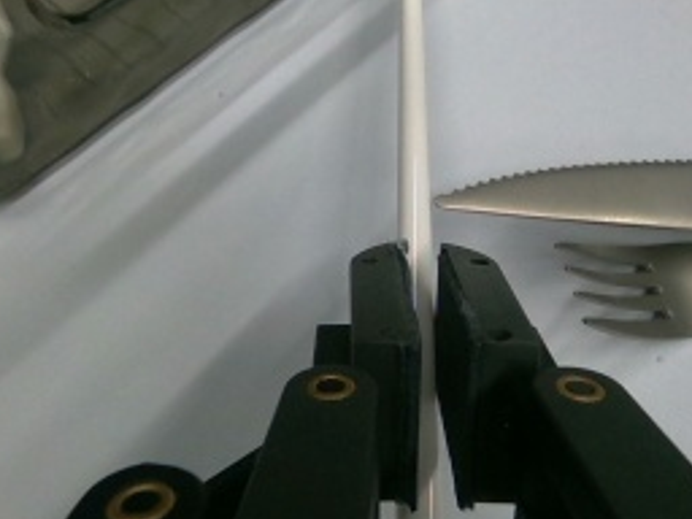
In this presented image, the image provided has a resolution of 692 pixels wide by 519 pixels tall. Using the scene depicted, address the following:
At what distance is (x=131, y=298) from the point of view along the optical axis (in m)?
0.135

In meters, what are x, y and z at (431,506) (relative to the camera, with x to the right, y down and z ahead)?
(0.013, 0.038, 0.091)

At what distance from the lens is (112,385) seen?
12.8 centimetres

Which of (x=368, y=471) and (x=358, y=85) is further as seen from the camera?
(x=358, y=85)

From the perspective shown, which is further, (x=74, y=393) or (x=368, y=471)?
(x=74, y=393)

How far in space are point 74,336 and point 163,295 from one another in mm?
21

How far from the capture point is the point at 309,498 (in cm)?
5.5

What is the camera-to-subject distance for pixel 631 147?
15.6 cm

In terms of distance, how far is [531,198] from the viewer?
123 mm

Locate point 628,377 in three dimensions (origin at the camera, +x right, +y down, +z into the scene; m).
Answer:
(0.066, 0.027, 0.133)

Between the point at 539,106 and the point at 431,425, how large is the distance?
0.337 ft

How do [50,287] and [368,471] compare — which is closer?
[368,471]

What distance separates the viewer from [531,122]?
15.7 centimetres

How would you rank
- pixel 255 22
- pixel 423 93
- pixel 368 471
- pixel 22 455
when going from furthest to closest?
pixel 255 22 → pixel 423 93 → pixel 22 455 → pixel 368 471

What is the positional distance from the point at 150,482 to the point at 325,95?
11.9 centimetres

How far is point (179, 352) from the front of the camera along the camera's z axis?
0.131 m

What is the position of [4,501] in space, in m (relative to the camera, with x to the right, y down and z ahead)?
(-0.068, 0.048, 0.119)

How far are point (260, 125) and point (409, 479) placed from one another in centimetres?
10.3

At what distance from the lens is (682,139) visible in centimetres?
15.8

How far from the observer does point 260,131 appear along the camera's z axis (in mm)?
153

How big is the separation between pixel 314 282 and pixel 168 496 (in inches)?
3.25

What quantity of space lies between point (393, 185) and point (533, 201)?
0.038 meters

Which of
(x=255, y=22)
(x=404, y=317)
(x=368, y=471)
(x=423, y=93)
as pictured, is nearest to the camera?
(x=368, y=471)
